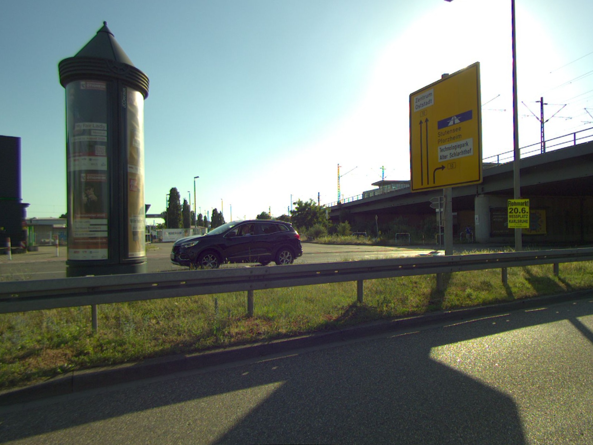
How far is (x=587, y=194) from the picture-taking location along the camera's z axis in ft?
137

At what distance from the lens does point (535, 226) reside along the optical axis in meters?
38.9

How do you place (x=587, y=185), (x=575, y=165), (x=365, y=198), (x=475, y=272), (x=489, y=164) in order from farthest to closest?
(x=365, y=198)
(x=587, y=185)
(x=489, y=164)
(x=575, y=165)
(x=475, y=272)

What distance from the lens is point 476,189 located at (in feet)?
124

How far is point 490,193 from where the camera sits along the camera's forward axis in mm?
37083

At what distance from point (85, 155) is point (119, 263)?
2.10m

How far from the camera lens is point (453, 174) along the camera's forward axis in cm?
1004

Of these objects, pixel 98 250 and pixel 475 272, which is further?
pixel 475 272

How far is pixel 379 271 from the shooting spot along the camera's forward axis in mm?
6037

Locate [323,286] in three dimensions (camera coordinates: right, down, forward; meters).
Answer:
(0.52, 1.18, 6.94)

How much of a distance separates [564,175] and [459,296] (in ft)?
93.6

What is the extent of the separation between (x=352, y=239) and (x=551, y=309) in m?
30.2

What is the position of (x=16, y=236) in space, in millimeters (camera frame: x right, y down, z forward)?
(-16808, 785, 21903)

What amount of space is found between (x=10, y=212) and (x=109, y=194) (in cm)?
2271

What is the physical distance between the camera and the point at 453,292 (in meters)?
6.63

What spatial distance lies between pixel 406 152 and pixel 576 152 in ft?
70.5

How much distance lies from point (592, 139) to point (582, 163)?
139 inches

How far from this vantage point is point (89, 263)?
7.06 metres

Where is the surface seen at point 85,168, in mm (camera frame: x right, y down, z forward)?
(-4099, -1009, 7101)

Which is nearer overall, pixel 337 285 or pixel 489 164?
pixel 337 285

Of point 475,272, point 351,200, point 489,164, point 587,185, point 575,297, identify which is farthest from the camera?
point 351,200

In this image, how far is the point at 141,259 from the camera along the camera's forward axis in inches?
306
